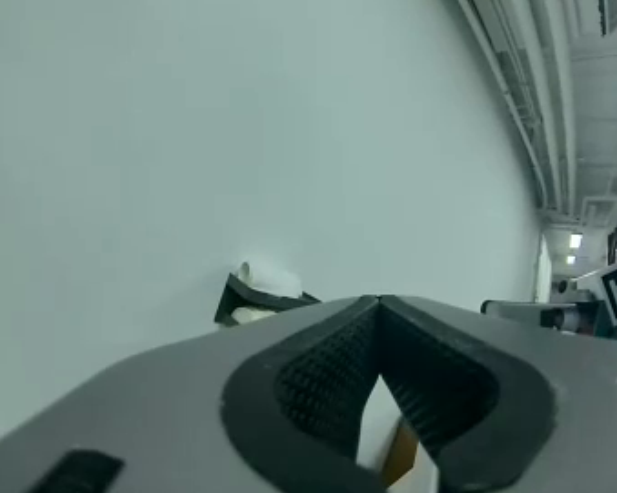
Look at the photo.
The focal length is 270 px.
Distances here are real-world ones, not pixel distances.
how far between point [546, 20] and point [605, 146] 1797 millimeters
Compute the depth of point [572, 244] in camera coordinates. 3720 millimeters
Give me the range from the camera to point [372, 291]. 803 millimeters
How far away from the viewer does point [383, 199] sit? 765 millimeters
Work out how far point [301, 53] is from the camera's viewpoint. 506 millimeters
Compute the depth of point [605, 146] in camera coordinates. 1485 millimeters
So which is further, point [492, 142] or point [546, 20]? point [492, 142]
